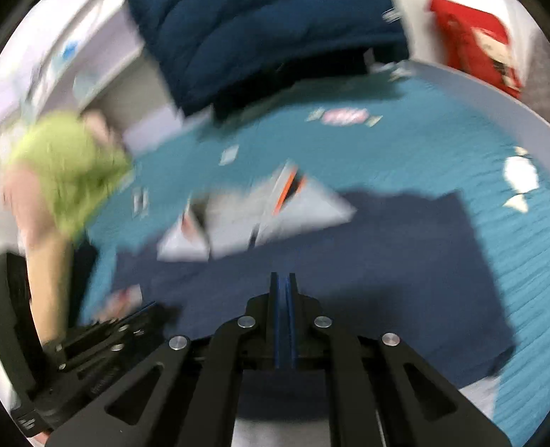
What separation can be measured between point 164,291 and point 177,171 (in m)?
0.35

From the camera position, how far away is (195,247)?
0.876ft

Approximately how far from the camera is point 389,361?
0.05 m

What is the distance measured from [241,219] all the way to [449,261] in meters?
0.23

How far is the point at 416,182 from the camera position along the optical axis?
227mm

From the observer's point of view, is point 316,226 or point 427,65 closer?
point 316,226

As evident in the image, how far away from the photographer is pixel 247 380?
144 millimetres

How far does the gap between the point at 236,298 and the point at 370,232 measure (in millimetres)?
151

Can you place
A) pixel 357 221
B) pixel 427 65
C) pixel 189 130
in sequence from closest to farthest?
pixel 357 221 < pixel 427 65 < pixel 189 130

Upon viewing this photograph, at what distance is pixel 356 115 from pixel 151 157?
0.73 meters

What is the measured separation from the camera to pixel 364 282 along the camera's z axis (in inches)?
6.87

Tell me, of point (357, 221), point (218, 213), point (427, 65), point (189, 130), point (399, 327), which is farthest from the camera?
point (189, 130)

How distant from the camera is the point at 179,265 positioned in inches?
10.52

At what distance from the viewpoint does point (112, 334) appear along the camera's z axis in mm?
152

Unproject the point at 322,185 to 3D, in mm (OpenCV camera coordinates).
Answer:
(63, -51, 280)

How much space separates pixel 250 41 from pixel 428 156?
1.455 feet

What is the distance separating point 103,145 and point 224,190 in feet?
2.32

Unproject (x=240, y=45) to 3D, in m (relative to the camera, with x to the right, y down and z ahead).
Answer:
(-0.081, -0.410, 0.373)

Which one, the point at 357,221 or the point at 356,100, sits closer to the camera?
the point at 357,221

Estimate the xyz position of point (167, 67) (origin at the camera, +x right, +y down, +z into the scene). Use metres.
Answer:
(-0.267, -0.384, 0.383)

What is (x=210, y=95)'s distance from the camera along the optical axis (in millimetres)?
429

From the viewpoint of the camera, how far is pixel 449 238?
16.3 centimetres
